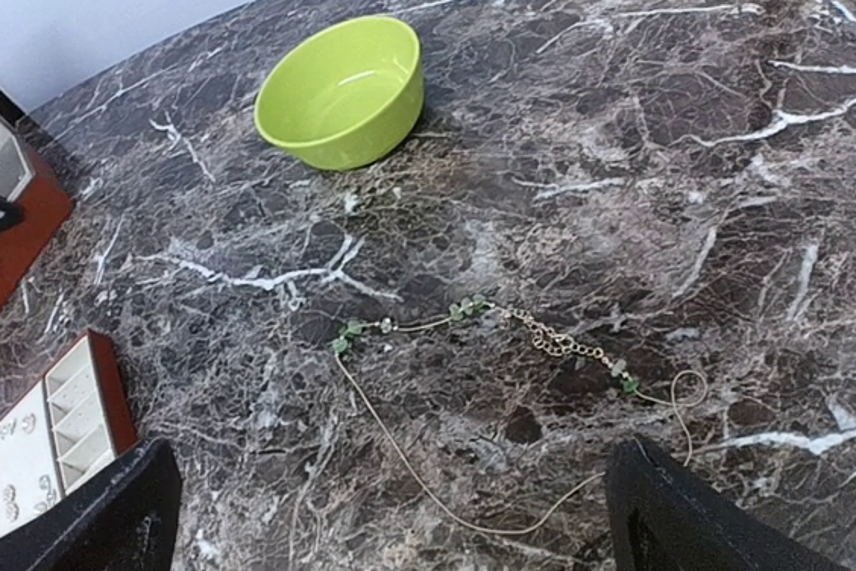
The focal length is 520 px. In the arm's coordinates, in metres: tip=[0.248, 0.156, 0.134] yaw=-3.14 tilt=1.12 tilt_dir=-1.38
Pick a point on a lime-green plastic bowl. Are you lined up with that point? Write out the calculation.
Lime-green plastic bowl: pixel (339, 102)
Spot straight below the gripper: (505, 508)
Gap right in the image ~ -0.084 m
Gap up in the image ~ 0.260 m
Image right, in the arm's axes = (cos(yaw), sin(yaw)) = (cos(-3.14), sin(-3.14)) = (-1.000, -0.002)
Image up, in the arm's axes = (-sin(yaw), cos(yaw)) = (0.002, -1.000)
Move = gap right * image right + gap up * image up = -0.084 * (-1.000, -0.002) + 0.260 * (0.002, -1.000) = (0.085, -0.260) m
Target = tip + move = (0.248, 0.156) + (0.085, -0.260) = (0.333, -0.104) m
Length of the move = sqrt(0.085**2 + (-0.260)**2) = 0.274 m
Lined up (within 0.02 m)? 0.274 >= 0.02, so no
